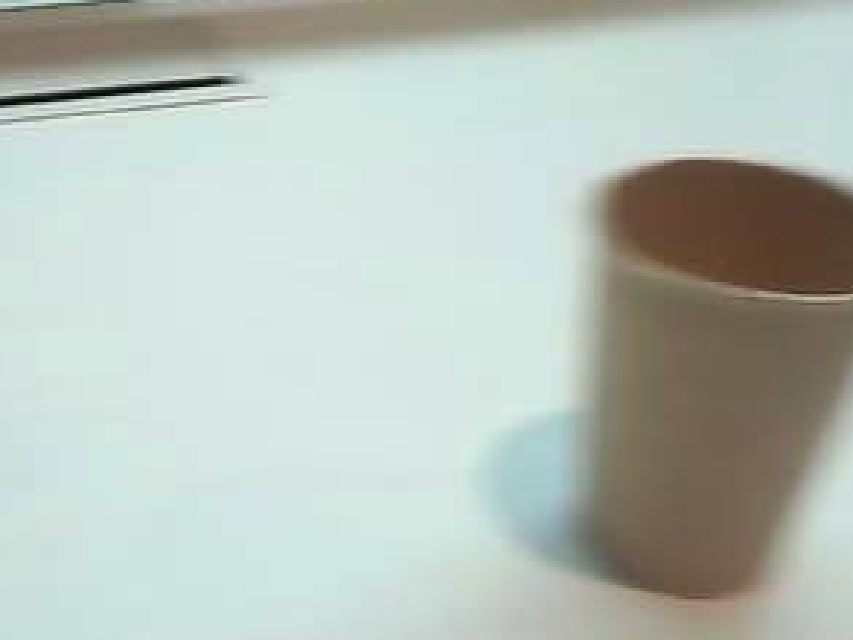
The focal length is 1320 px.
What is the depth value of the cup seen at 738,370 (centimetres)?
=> approximately 29cm
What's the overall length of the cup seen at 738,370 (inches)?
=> approximately 4in
